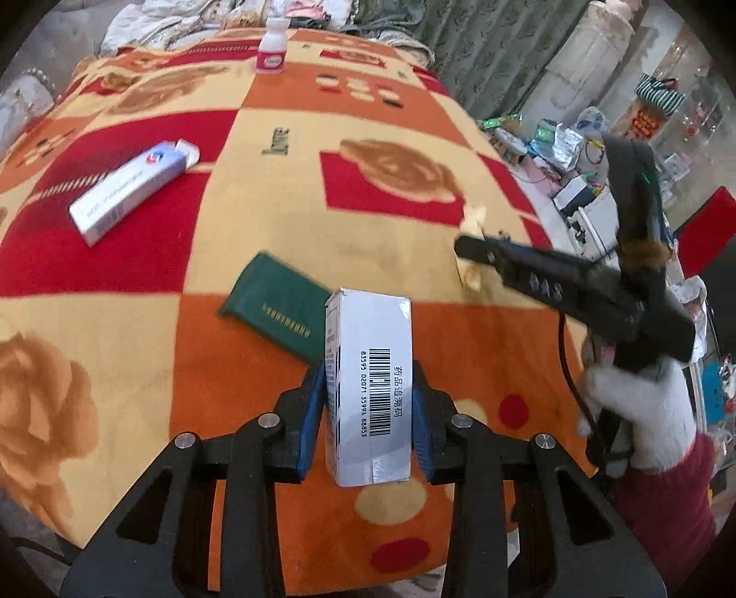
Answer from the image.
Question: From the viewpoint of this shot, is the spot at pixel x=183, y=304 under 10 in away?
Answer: Yes

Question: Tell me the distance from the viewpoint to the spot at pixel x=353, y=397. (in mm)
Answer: 94 mm

